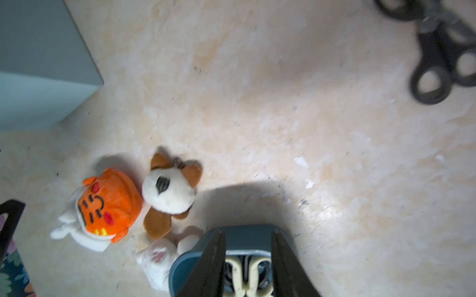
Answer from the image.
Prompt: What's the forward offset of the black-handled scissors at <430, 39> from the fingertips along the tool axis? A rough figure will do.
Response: 12 cm

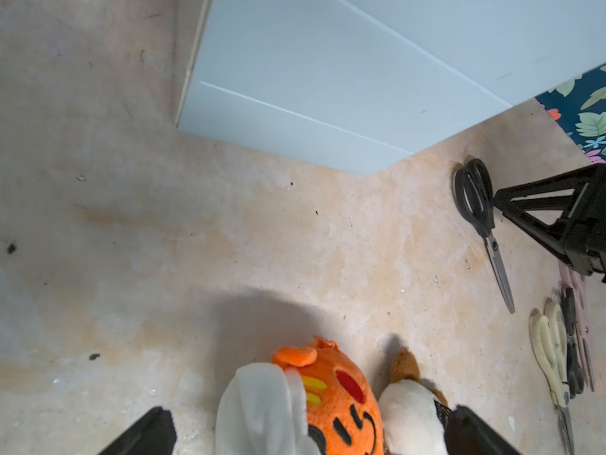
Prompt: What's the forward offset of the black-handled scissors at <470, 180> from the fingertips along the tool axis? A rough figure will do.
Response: 23 cm

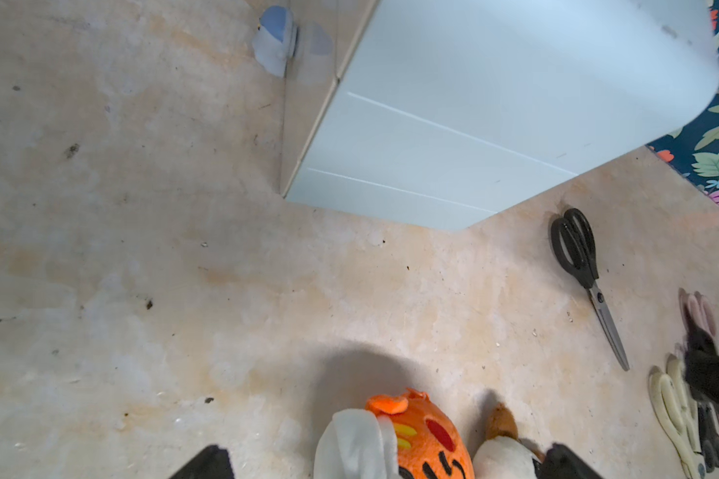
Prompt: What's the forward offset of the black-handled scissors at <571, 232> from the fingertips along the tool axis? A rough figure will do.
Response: 25 cm

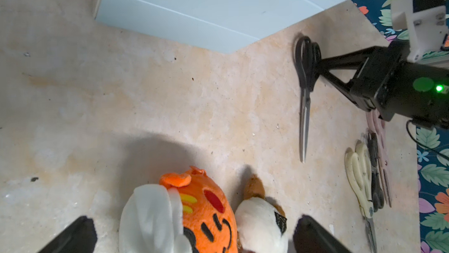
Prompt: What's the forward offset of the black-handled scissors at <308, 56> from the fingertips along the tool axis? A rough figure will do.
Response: 24 cm

